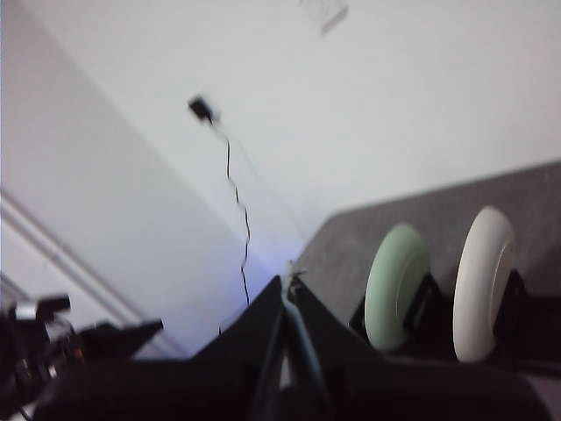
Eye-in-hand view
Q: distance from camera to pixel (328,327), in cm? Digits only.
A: 9.4
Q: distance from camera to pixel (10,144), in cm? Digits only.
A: 133.5
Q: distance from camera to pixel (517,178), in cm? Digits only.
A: 77.5
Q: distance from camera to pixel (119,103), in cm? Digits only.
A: 142.8
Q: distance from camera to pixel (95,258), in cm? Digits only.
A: 144.8
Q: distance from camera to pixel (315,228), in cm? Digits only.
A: 128.6
